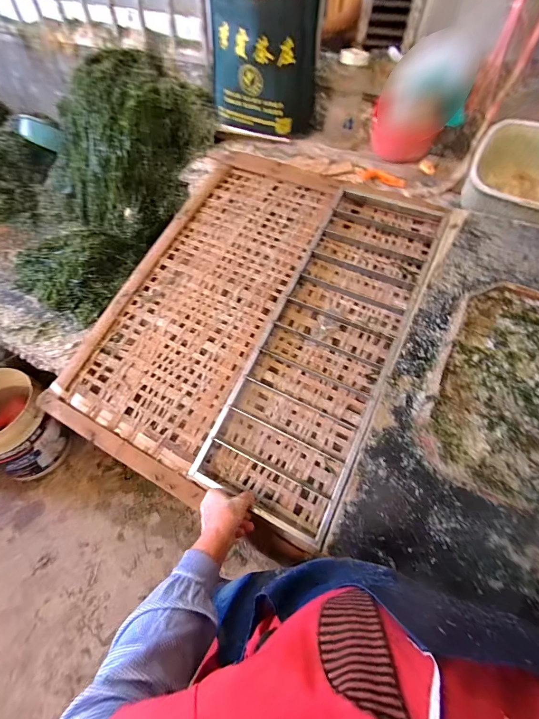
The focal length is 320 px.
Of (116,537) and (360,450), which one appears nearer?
(360,450)

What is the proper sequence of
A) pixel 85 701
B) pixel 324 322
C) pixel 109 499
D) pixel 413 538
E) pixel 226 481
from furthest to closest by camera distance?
pixel 109 499 > pixel 324 322 > pixel 226 481 > pixel 413 538 > pixel 85 701

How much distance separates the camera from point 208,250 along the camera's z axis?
0.768 metres

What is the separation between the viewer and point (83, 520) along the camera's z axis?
1.244 m

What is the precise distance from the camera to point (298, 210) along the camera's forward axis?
0.798 m

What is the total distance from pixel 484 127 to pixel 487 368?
63.9 centimetres

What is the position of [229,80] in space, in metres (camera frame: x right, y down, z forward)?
(-0.113, -0.775, 0.879)

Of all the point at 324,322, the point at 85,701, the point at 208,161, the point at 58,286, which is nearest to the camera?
the point at 85,701

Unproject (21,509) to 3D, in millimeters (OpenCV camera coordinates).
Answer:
(-971, 582, 1263)

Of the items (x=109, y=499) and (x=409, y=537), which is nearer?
(x=409, y=537)

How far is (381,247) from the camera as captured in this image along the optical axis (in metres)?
0.730

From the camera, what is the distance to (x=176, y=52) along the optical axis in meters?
1.073

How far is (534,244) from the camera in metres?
0.647

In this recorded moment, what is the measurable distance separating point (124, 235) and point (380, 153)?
83.0 cm

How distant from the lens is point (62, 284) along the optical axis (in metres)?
0.866

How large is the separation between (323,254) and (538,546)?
0.621 m

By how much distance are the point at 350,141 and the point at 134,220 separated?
69.3 cm

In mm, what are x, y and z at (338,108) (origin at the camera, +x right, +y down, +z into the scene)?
(186, -683, 867)

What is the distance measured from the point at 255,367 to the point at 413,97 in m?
0.808

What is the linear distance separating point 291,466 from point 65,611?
107.8cm

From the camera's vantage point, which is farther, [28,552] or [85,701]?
[28,552]

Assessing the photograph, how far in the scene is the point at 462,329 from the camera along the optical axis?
605 millimetres

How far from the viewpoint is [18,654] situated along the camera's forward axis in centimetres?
101.0
